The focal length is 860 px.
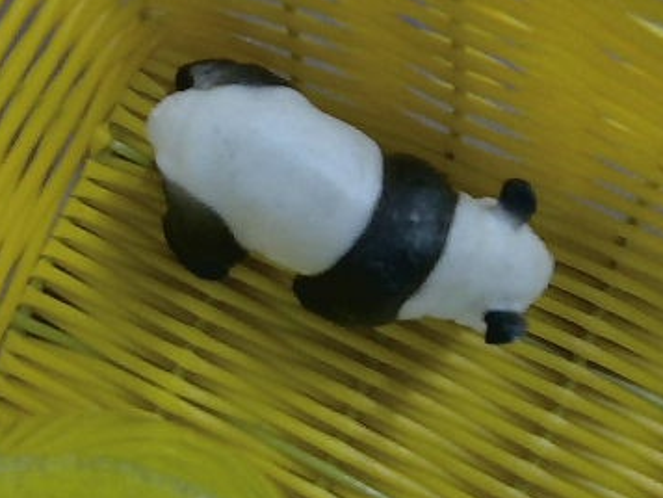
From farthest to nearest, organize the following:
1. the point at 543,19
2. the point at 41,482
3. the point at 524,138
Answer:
1. the point at 524,138
2. the point at 543,19
3. the point at 41,482

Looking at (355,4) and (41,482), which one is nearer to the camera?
(41,482)

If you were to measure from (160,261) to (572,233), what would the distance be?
9.2cm

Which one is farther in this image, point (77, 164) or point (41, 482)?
point (77, 164)

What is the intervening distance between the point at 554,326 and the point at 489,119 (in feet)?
0.165

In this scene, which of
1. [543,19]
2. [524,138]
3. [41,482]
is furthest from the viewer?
[524,138]

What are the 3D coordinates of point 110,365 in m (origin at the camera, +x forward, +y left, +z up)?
(0.188, 0.049, -0.026)

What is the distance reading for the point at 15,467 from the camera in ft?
0.421

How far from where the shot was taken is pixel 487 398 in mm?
193

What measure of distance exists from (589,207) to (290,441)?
3.28 inches

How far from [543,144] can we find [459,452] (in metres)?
0.070

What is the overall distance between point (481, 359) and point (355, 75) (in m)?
0.069

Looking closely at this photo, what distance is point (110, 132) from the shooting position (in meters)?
0.194

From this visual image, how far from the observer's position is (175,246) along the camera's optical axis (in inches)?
7.02

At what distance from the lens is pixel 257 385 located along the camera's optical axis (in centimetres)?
19.0

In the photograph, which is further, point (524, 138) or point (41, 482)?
point (524, 138)

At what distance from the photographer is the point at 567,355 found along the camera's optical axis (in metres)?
0.197

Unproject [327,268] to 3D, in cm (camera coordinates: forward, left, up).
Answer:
(15.5, 0.1, -0.4)

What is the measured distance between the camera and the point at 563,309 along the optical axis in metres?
0.195

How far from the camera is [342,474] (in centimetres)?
18.9

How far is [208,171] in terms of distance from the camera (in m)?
0.152

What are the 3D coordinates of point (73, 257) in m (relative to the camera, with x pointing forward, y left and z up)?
(0.190, 0.058, -0.002)

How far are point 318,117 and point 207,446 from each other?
0.231 ft
